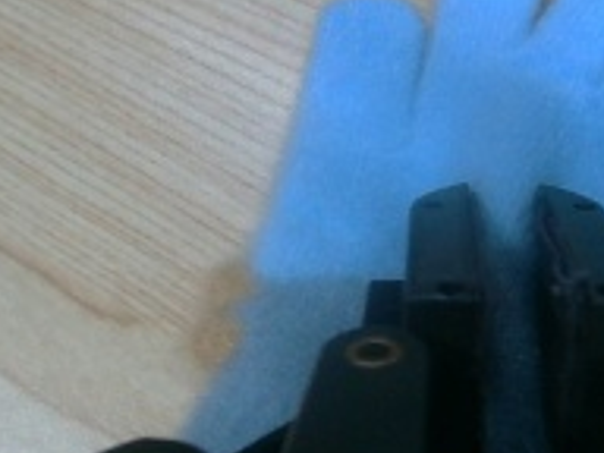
Need depth of the surface at (357, 221) from the camera. Tell me briefly.
Looks like 10 cm.
I need to know which of the surface at (407, 331) and the surface at (234, 309) is farther from the camera. Tell me briefly.
That would be the surface at (234, 309).
please estimate depth for the surface at (504, 162)
Tell me briefly.
Maybe 10 cm.
How far into the scene is the surface at (77, 338), counting from the camera? Tell me briefly.
Depth: 12 cm.
Give me the range from the camera to the surface at (514, 287). Tell me briefly.
Depth: 9 cm.
